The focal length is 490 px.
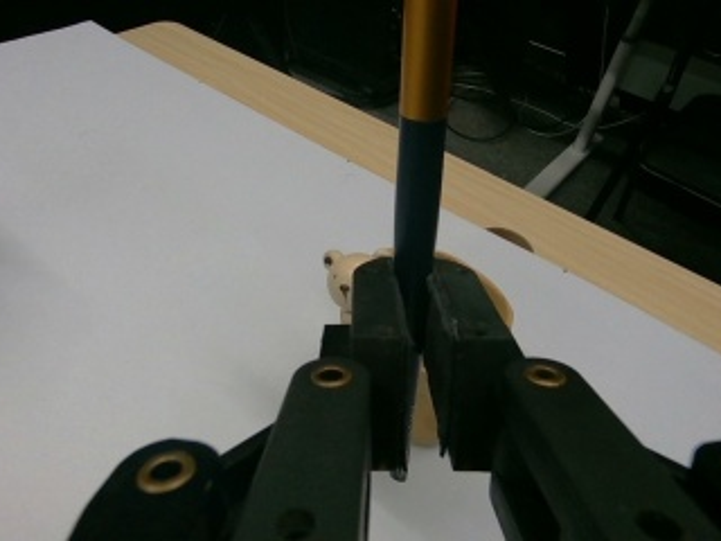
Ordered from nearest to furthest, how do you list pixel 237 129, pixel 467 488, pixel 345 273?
1. pixel 345 273
2. pixel 467 488
3. pixel 237 129

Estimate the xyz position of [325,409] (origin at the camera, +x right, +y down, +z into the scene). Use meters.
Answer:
(-0.005, 0.018, 0.064)

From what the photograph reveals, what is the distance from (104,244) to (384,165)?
24.4cm

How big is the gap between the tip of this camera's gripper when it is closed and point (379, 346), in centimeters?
3.8

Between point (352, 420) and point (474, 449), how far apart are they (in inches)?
1.07

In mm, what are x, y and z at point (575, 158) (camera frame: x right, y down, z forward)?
(669, -346, 1505)

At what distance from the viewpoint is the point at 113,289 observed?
316 mm

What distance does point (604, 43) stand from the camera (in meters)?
1.461

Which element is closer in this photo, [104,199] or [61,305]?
[61,305]

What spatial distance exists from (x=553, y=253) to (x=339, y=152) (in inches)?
8.46

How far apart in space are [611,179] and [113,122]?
36.64 inches

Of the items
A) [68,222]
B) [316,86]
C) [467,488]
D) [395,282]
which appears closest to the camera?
[395,282]

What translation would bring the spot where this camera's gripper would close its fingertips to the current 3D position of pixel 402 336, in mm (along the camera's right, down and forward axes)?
(-4, 4, -37)

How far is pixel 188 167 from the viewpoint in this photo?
40.4cm

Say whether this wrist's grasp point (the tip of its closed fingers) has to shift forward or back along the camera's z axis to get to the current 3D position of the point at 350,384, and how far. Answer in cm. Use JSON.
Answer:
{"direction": "back", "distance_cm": 4.3}

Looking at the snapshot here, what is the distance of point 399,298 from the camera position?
0.295ft

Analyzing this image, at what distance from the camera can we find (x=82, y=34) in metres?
0.549

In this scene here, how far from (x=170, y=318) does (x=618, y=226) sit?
1385 mm

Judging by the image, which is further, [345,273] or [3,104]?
[3,104]

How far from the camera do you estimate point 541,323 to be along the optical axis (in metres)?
0.316

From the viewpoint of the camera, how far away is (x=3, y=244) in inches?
13.19

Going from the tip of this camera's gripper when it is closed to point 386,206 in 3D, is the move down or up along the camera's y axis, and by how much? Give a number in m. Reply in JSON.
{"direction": "up", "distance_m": 0.057}

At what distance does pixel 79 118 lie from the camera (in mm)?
441

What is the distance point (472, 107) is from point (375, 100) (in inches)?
13.97

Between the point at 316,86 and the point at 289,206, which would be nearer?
the point at 289,206

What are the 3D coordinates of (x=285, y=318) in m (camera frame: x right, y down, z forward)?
(-0.047, 0.030, 0.309)

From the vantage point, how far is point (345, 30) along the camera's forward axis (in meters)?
1.562
